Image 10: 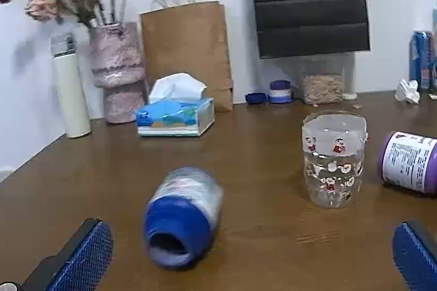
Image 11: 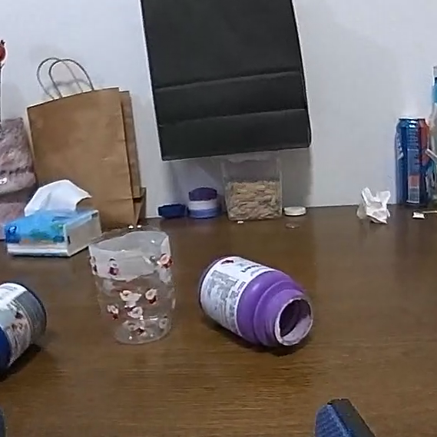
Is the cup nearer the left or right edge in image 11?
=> left
